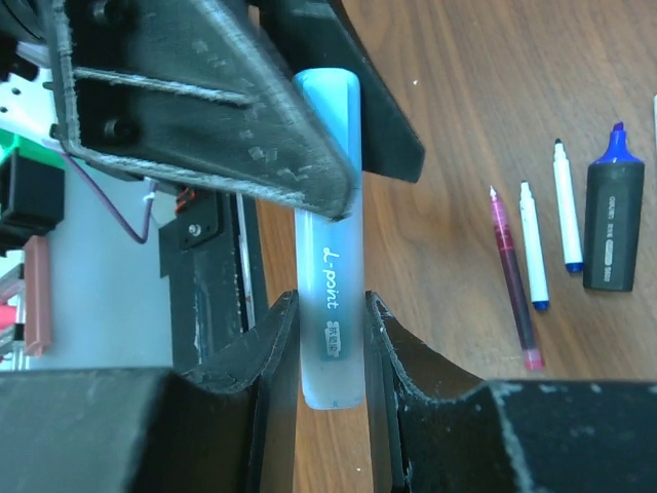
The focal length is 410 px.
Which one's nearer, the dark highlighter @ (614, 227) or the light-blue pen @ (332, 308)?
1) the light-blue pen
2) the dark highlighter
1) the light-blue pen

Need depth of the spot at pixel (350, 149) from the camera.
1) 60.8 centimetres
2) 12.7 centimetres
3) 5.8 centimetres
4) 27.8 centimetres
2) 12.7 centimetres

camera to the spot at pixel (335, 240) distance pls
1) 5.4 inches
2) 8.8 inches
1) 5.4 inches

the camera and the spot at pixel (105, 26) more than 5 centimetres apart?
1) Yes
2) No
1) Yes

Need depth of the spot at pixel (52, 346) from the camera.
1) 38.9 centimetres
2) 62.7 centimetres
2) 62.7 centimetres

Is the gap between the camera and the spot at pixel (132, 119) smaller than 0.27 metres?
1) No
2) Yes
2) Yes

